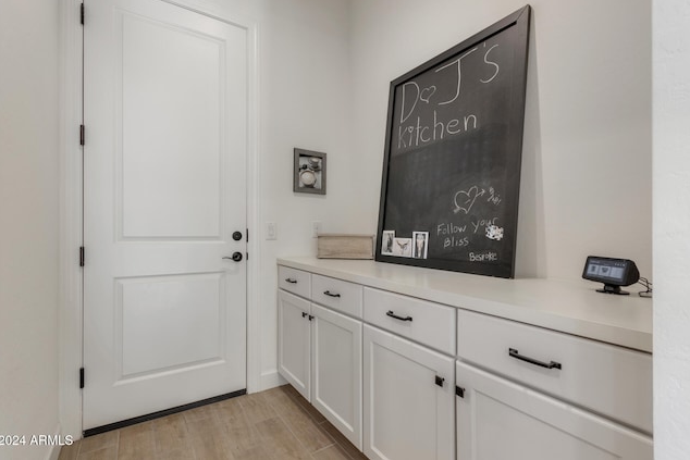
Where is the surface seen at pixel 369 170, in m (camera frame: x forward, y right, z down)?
(2.42, 0.18, -0.45)

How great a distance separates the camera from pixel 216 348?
2069mm

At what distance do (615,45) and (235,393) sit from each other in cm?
261

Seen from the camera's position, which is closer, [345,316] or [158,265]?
[345,316]

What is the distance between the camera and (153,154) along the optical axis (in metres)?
1.90

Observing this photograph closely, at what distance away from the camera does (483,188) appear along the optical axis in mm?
1527

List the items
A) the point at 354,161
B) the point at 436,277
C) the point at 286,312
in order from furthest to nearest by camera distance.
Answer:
the point at 354,161 > the point at 286,312 > the point at 436,277

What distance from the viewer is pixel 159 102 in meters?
1.91

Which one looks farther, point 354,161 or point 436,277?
point 354,161

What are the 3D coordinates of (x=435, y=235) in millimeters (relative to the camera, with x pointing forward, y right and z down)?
(1744, 490, 29)

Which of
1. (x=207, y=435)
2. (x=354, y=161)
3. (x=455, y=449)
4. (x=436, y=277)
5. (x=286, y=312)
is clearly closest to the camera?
(x=455, y=449)

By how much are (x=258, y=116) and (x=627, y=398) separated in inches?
88.0

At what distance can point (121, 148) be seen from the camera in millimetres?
1808

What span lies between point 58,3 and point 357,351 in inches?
90.2

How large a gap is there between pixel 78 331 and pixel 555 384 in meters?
2.12

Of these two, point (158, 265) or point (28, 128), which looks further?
point (158, 265)

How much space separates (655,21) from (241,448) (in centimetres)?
206

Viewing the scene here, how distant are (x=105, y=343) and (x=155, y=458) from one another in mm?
658

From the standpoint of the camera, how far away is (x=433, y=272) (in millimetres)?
1585

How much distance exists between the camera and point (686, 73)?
0.47 metres

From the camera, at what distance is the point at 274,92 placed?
228 cm

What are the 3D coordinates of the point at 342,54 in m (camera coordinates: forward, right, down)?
(2.60, -0.02, -1.41)

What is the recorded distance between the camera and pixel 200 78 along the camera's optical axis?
203 centimetres
